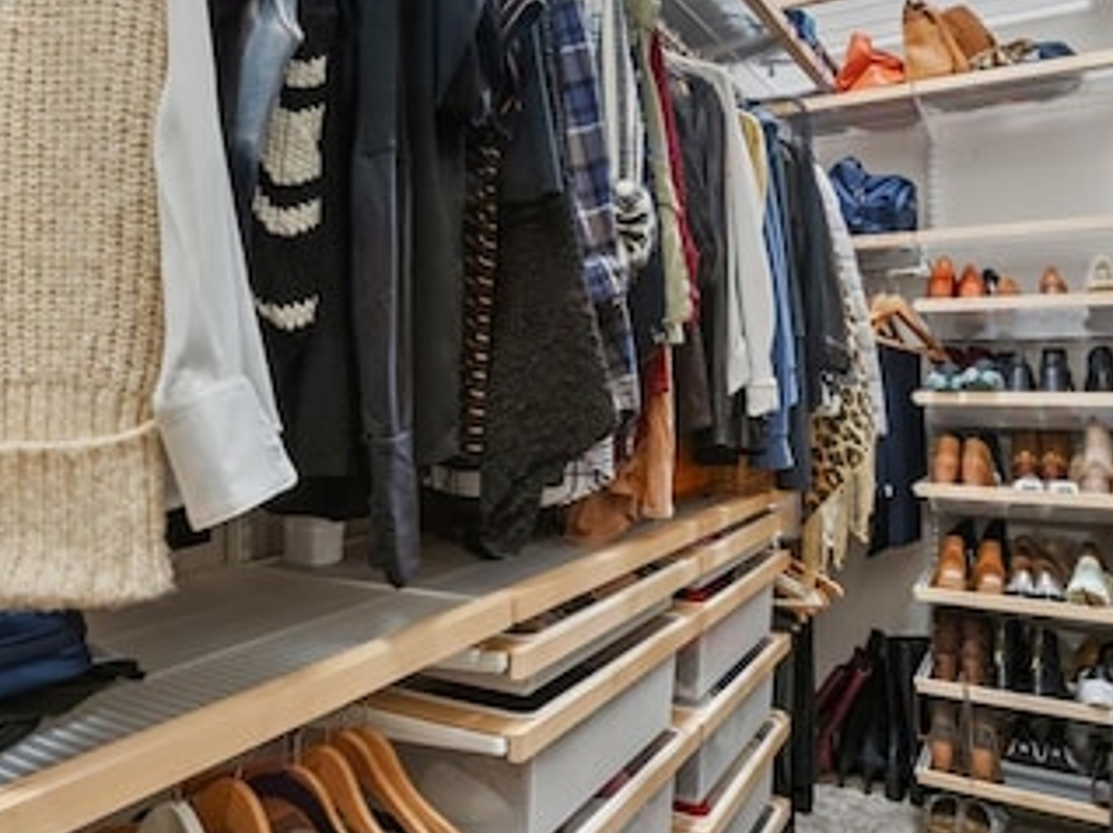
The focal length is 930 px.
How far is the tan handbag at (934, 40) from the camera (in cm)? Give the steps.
Edges: (922, 1), (922, 80)
Real size across the view ~ 21.4 cm
Size in the image = 80 - 1 = 79 px
Distance = focal length * real size / size in the image = 930 * 21.4 / 79 = 251.9 cm
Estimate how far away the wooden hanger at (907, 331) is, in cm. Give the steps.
Edges: (881, 294), (930, 360)
Real size across the view ~ 23.0 cm
Size in the image = sqrt((930 - 881)**2 + (360 - 294)**2) = 82 px
Distance = focal length * real size / size in the image = 930 * 23.0 / 82 = 260.9 cm
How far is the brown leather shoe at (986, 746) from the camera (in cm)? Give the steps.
Edges: (985, 711), (983, 781)
Real size across the view ~ 18.5 cm
Size in the image = sqrt((985 - 983)**2 + (781 - 711)**2) = 70 px
Distance = focal length * real size / size in the image = 930 * 18.5 / 70 = 245.8 cm
